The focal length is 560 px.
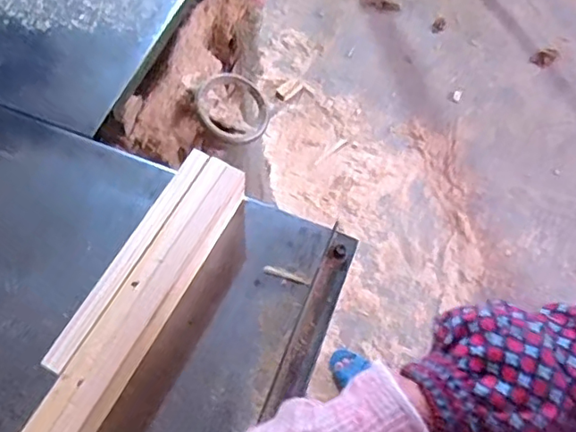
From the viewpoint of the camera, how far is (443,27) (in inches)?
65.96

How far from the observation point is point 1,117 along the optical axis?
0.589 m

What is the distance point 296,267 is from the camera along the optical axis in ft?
1.751

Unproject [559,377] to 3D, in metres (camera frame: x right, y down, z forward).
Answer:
(0.138, 0.082, 0.296)

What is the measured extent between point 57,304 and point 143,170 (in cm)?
15.8

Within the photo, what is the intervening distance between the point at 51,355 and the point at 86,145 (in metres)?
0.234

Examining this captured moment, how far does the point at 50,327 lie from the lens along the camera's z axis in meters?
0.491

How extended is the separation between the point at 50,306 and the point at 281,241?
22.3cm

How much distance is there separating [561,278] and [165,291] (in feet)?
3.875

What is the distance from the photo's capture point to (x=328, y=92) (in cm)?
157.2

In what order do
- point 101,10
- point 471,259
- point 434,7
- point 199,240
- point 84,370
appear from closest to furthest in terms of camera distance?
point 84,370 < point 199,240 < point 101,10 < point 471,259 < point 434,7

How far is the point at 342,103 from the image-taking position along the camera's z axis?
61.15 inches

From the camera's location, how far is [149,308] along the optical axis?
0.465m

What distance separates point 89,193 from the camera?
0.555 meters

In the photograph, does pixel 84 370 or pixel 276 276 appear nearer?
pixel 84 370

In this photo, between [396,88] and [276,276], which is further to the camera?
[396,88]

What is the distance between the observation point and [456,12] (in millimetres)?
1706

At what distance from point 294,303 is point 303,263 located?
0.132 feet

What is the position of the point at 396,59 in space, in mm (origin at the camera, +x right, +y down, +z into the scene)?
(310, -451, 1641)

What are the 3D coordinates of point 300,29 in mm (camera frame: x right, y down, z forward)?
(36, -548, 1658)

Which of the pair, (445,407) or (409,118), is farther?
(409,118)

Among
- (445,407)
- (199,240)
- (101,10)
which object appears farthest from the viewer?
(101,10)

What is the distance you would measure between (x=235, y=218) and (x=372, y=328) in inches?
32.75
